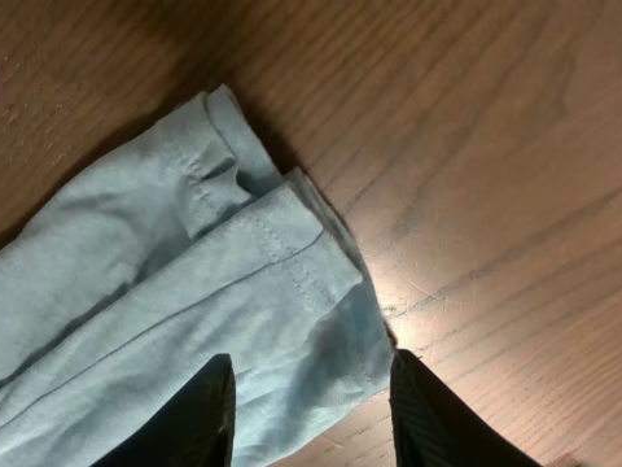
Give me the range from the camera to the spot at [288, 249].
Answer: 15.9 centimetres.
Estimate the camera's range to the spot at [169, 27].
Answer: 13.6 centimetres.
Which of the spot at [598, 296] and the spot at [215, 257] is at the greater distance from the camera?
Answer: The spot at [598, 296].
distance the spot at [169, 27] and the spot at [209, 222]
Answer: 6.7 centimetres.
Find which of the spot at [209, 222] and the spot at [533, 439] lies farther from the camera.
Answer: The spot at [533, 439].
What is the direct line distance between the spot at [288, 249] and the spot at [533, 439]?
Answer: 19.0 centimetres.
Can you estimate how far the spot at [215, 257] is from the spot at [598, 296]?
Answer: 18.3 centimetres.
